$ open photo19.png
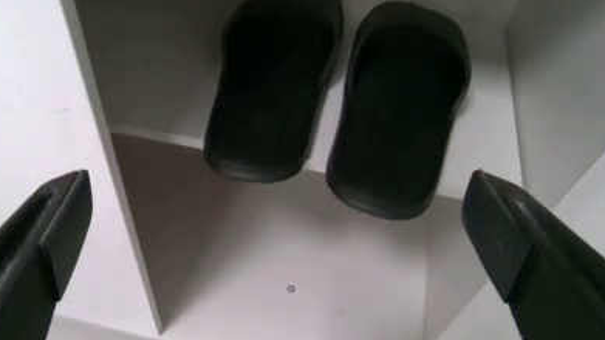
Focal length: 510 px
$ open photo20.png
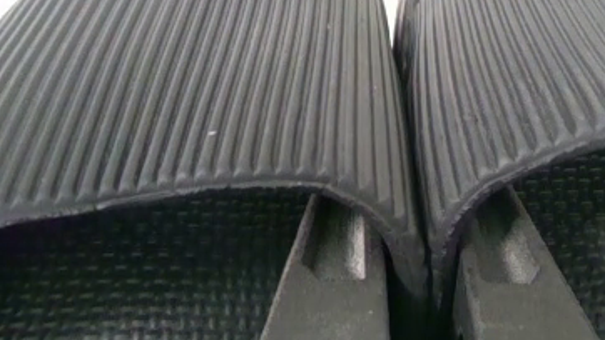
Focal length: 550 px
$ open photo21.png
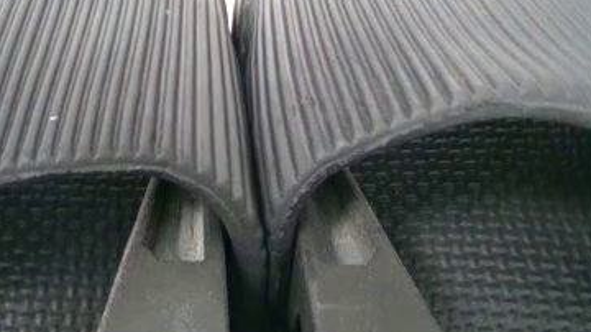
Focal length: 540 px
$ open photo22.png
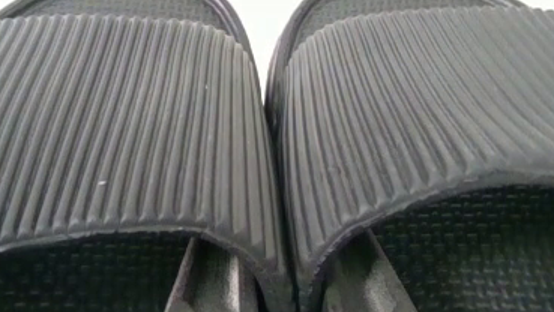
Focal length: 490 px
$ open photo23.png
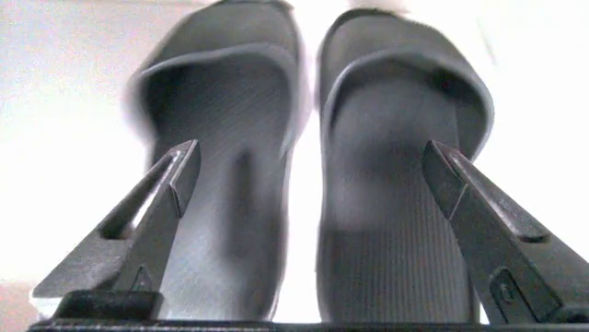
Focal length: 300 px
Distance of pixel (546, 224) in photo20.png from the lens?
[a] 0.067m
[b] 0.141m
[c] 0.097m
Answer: c
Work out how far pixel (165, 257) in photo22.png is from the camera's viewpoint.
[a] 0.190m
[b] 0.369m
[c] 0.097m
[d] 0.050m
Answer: c
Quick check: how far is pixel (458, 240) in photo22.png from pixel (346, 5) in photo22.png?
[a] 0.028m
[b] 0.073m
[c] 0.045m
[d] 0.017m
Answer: b
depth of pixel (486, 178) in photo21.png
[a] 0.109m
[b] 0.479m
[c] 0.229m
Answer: a
